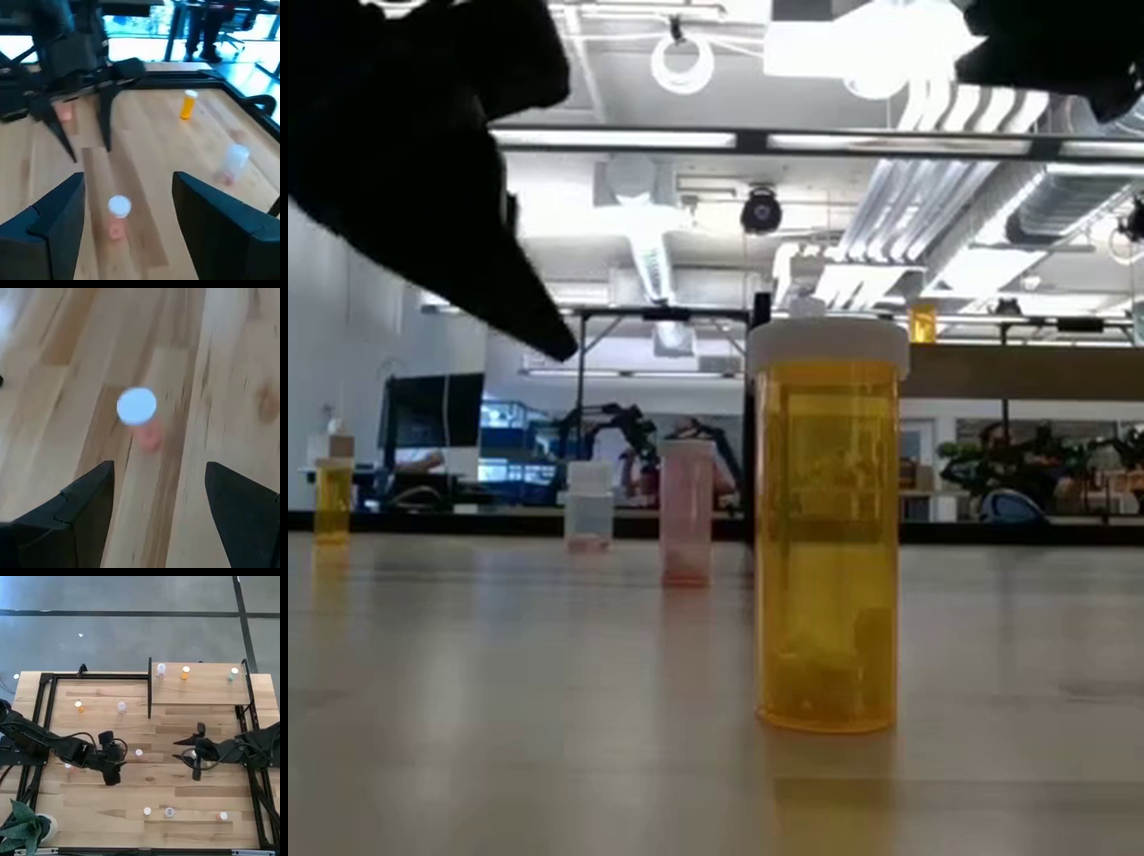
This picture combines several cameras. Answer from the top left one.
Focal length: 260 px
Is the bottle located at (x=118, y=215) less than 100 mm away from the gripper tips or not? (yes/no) no
